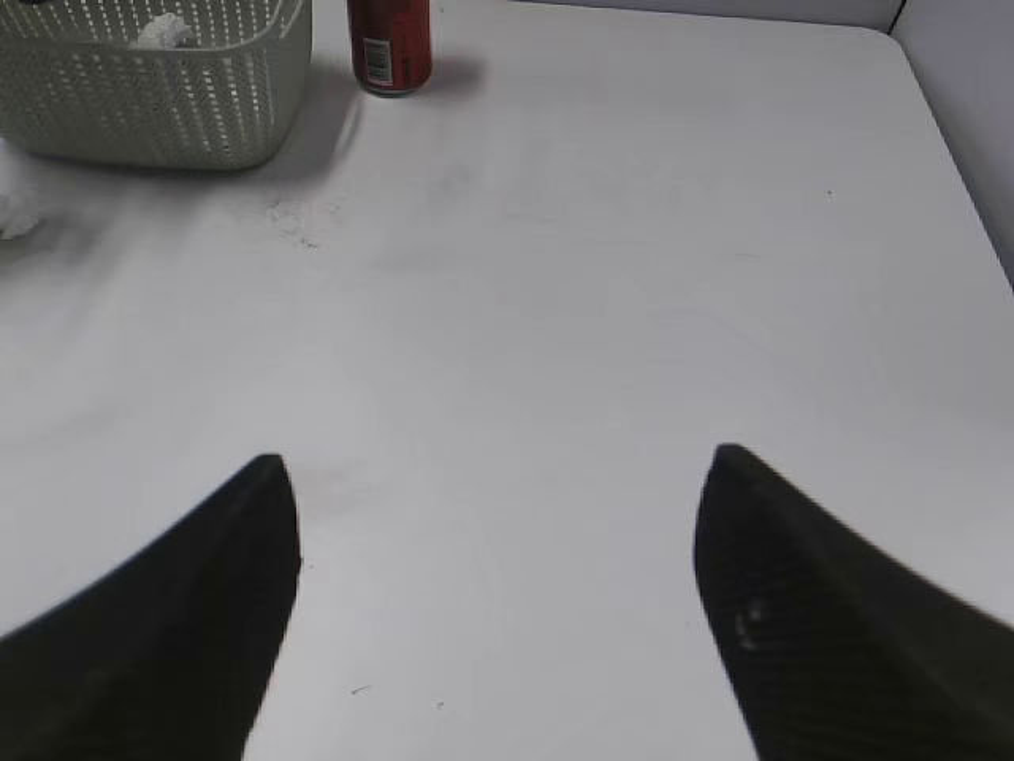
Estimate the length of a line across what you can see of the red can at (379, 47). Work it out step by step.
Physical size ~ 5.2 cm
Opposite edges: (352, 47), (430, 47)
Size in pixels = 430 - 352 = 78 px
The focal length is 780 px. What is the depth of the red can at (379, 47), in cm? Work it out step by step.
Depth = focal length * physical size / size in pixels = 780 * 5.2 / 78 = 52.0 cm
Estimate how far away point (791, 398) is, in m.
0.39
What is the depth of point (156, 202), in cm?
46.6
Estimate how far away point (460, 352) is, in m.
0.40
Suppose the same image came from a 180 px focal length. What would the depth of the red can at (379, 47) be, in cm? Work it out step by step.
Depth = focal length * physical size / size in pixels = 180 * 5.2 / 78 = 12.0 cm
